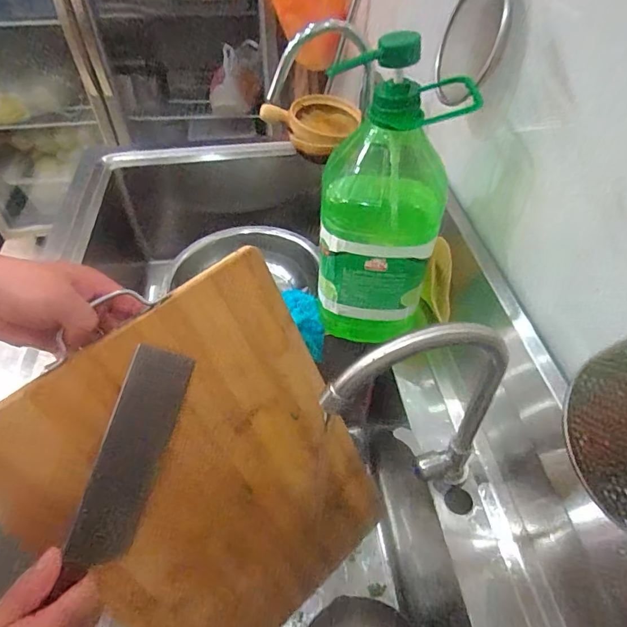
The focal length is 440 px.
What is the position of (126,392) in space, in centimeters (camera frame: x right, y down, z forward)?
(-17.1, 7.2, 39.6)

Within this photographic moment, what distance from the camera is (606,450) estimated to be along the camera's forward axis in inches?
10.37

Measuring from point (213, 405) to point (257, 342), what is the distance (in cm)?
7.9

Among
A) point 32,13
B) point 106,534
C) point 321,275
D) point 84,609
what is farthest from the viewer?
point 32,13

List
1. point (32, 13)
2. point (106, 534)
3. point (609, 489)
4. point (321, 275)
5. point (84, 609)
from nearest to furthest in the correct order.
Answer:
point (609, 489), point (84, 609), point (106, 534), point (321, 275), point (32, 13)

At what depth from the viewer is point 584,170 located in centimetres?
45.3

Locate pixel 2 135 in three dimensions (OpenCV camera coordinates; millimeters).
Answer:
(-1352, -771, 1914)

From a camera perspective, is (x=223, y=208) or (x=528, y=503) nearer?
(x=528, y=503)

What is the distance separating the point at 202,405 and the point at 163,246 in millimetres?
958

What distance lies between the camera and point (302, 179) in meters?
1.104

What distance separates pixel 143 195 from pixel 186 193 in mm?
129

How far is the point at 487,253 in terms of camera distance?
0.579 metres

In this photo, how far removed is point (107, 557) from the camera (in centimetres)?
37.9

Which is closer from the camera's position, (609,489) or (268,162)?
(609,489)

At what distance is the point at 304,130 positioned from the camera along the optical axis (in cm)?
96.6

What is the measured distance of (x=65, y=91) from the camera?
67.04 inches

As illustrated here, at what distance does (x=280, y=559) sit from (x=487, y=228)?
49.7 centimetres

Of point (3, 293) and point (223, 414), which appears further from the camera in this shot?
point (223, 414)

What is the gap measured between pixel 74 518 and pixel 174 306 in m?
0.204

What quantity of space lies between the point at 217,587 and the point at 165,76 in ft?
6.537

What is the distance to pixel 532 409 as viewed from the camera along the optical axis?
0.471 meters

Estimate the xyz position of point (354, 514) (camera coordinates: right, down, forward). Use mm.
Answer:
(56, 279, 604)

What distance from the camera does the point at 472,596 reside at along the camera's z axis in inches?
17.96
